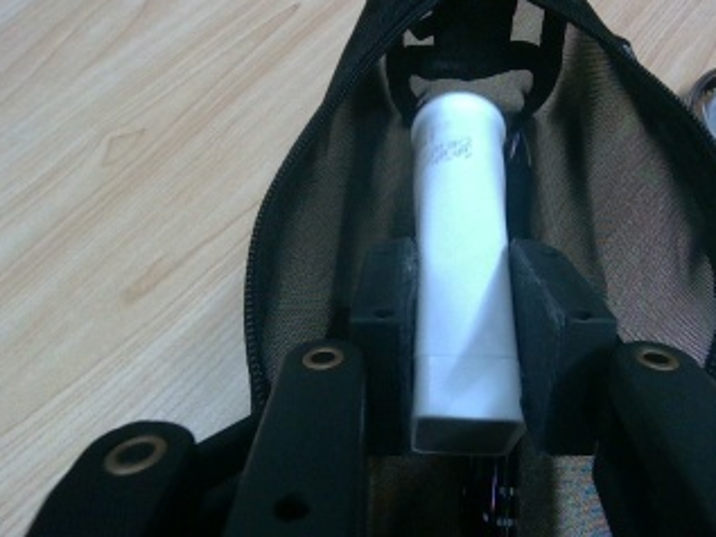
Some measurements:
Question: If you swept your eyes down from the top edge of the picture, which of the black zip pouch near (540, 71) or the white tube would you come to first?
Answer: The black zip pouch.

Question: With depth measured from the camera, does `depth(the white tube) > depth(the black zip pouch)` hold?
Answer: No.

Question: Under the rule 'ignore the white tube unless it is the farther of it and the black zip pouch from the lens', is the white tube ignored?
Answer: Yes.

